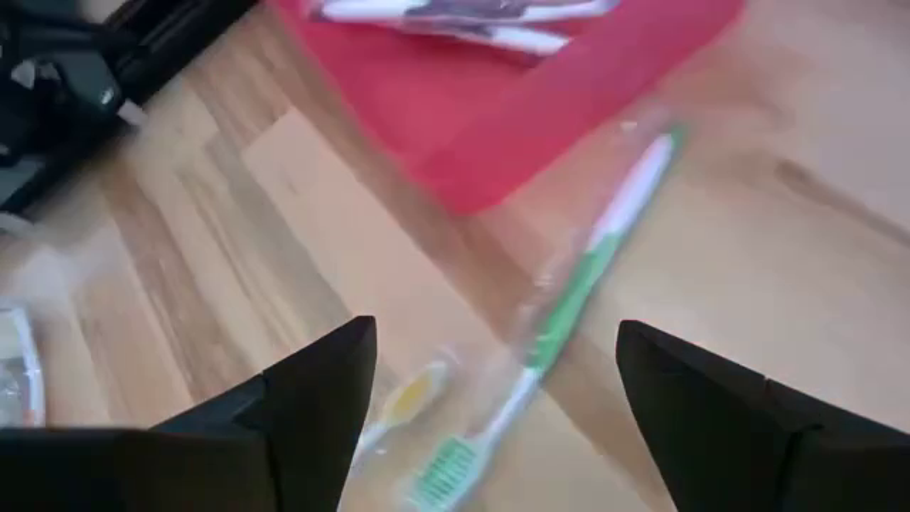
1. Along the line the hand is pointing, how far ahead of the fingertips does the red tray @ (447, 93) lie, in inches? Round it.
I'd say 6in.
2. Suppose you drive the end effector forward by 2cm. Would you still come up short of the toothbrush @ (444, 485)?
yes
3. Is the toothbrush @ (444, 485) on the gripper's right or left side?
Left, no doubt.
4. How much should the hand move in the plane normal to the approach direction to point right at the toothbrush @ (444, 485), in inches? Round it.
You'd move 1in left and 3in down.
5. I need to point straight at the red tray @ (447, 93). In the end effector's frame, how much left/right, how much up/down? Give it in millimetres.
The gripper should go 15mm left and 51mm up.
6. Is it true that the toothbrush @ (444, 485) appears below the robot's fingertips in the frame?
Yes.
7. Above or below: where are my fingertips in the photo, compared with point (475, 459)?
In the photo, the fingertips are above point (475, 459).
